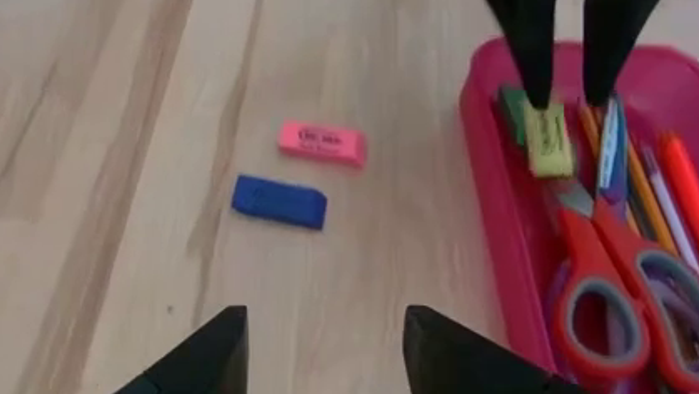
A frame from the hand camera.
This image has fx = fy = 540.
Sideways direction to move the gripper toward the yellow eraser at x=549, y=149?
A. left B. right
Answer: B
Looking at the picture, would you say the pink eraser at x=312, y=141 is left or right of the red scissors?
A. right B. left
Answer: B
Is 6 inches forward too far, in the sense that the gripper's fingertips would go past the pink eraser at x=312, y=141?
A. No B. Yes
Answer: A
